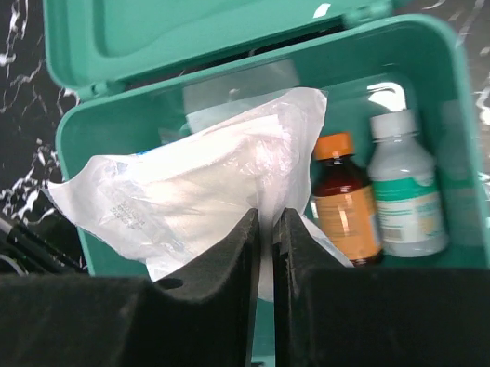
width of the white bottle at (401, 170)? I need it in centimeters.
I'd put it at 4.0 cm.

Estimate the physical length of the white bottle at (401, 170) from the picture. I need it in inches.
Somewhere around 3.9 in.

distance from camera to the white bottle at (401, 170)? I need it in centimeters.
Roughly 24.2 cm from the viewpoint.

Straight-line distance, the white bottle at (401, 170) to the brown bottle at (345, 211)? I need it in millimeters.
46 mm

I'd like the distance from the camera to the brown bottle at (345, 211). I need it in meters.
Roughly 0.252 m.

